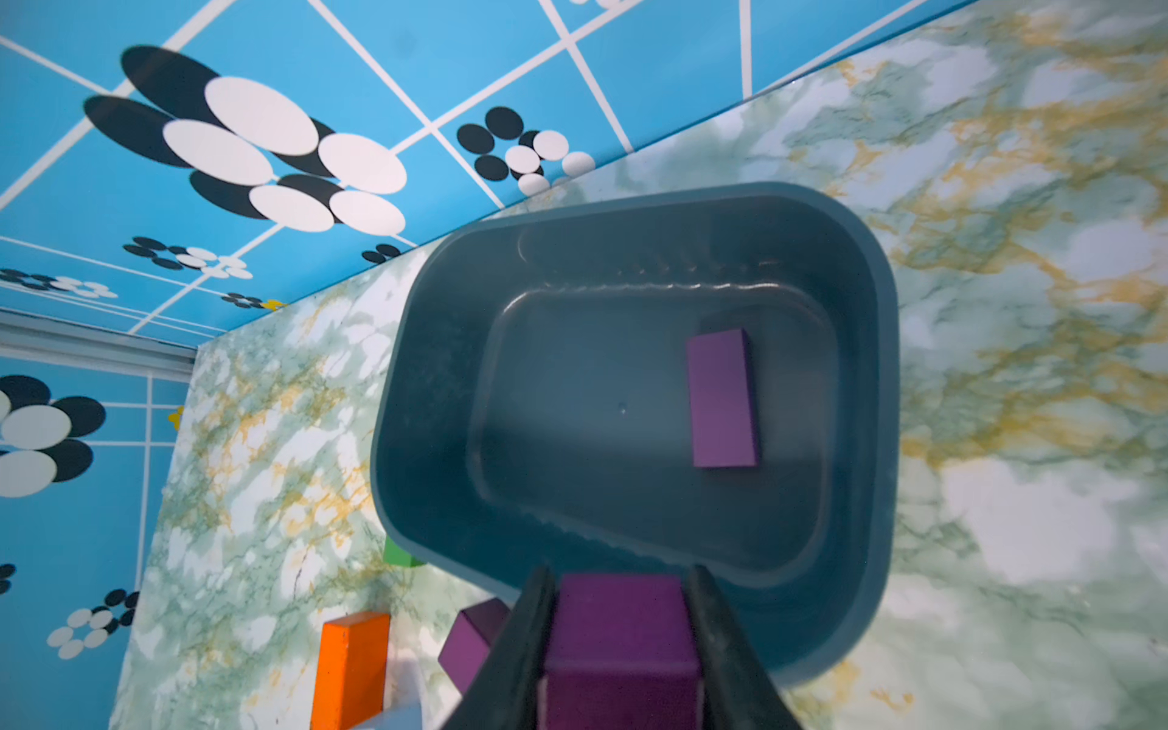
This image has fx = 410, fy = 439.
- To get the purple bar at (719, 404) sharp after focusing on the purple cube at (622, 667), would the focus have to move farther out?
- yes
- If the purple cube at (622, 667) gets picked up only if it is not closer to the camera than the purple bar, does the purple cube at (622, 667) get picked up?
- no
